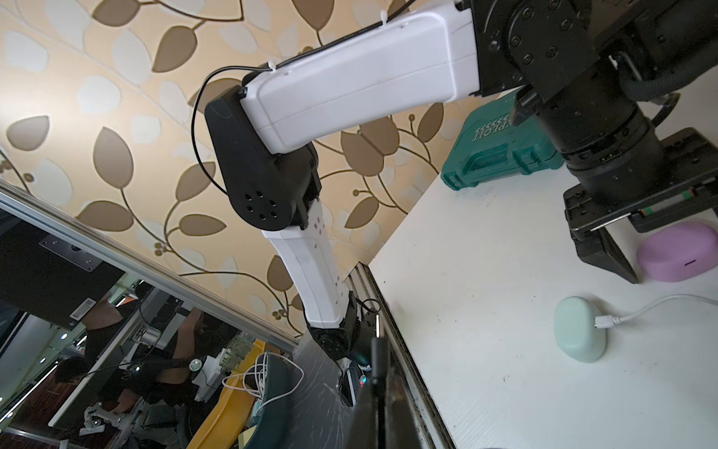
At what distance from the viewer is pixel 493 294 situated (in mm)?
398

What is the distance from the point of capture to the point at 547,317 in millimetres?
321

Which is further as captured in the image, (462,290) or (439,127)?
(439,127)

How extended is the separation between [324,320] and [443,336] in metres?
0.182

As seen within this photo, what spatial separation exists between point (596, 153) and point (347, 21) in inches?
24.68

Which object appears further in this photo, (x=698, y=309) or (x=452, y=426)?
(x=452, y=426)

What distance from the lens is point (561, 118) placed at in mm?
220

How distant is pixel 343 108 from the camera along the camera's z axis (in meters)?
0.237

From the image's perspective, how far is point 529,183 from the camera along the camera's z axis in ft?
1.512

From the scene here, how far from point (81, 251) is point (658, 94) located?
1.119 meters

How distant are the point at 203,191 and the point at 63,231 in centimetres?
28.6

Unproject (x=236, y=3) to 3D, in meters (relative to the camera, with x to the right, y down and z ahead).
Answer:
(-0.249, -0.420, 0.622)

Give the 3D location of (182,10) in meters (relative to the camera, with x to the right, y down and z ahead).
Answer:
(-0.346, -0.392, 0.605)

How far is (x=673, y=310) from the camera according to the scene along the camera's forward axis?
0.777ft

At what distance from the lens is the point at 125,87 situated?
0.623m

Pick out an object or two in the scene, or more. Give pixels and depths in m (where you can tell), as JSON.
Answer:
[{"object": "white cable", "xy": [609, 322]}, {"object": "mint case", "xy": [580, 330], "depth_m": 0.269}, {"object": "black cable plug", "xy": [376, 345]}]

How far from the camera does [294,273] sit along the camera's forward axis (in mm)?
372

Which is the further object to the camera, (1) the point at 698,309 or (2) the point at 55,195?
(2) the point at 55,195
